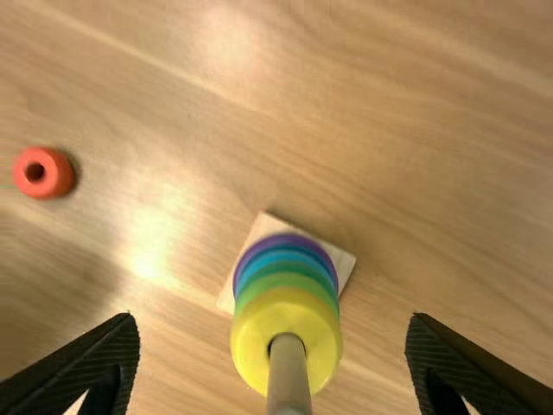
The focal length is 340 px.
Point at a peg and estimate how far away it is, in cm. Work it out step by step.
Pixel: (289, 377)
Edge pixels: (269, 373), (307, 373)
Size in the image = 307 - 269 = 38 px
True size ≈ 1.4 cm
Distance = focal length · true size / size in the image = 340 · 1.4 / 38 = 12.5 cm
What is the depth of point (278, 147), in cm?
27.6
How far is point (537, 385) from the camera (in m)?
0.06
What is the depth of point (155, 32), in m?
0.28
